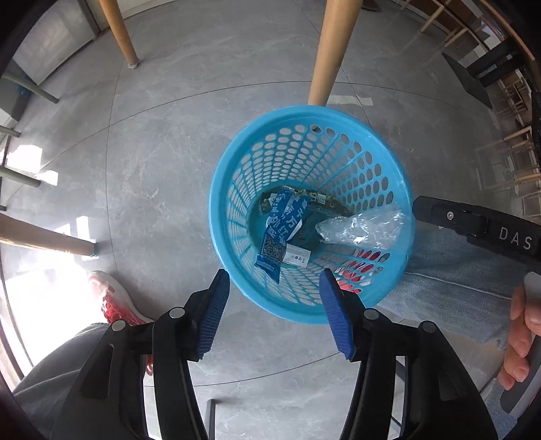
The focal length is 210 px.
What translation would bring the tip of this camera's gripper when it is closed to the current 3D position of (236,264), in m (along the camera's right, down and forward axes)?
(-0.038, 0.007, 0.080)

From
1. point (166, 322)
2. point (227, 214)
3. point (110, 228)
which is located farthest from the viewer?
point (110, 228)

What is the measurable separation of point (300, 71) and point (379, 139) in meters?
0.466

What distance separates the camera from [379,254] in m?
0.292

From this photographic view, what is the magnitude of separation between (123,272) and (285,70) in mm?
743

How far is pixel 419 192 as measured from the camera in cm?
54.8

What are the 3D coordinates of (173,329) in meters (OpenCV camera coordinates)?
(-0.039, 0.041, 0.066)

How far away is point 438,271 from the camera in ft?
0.777

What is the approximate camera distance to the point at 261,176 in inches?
14.96

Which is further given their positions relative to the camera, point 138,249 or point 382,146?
point 138,249

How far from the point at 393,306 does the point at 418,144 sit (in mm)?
593

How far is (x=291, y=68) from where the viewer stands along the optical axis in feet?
1.723

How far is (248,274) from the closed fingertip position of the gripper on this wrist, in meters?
0.101

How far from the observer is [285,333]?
457mm

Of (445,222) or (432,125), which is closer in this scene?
(445,222)

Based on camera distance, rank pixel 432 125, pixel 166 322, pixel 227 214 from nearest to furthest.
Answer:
pixel 166 322 < pixel 227 214 < pixel 432 125

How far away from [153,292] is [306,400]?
52.9 cm

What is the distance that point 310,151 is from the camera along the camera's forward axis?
333mm

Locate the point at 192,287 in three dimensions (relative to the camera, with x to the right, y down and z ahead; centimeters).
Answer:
(-18.7, 14.8, 43.7)

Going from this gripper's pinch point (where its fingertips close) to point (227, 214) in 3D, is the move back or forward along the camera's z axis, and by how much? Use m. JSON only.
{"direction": "forward", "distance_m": 0.101}

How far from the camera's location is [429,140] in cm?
58.3

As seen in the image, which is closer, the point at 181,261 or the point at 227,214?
the point at 227,214

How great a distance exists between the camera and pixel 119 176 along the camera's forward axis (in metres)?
0.430

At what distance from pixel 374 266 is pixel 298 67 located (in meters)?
0.624

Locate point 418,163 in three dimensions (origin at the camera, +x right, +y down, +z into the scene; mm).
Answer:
(489, -202, 559)

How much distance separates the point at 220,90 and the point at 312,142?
372 millimetres

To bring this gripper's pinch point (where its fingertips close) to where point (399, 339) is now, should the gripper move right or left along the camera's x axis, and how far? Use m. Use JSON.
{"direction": "right", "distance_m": 0.049}
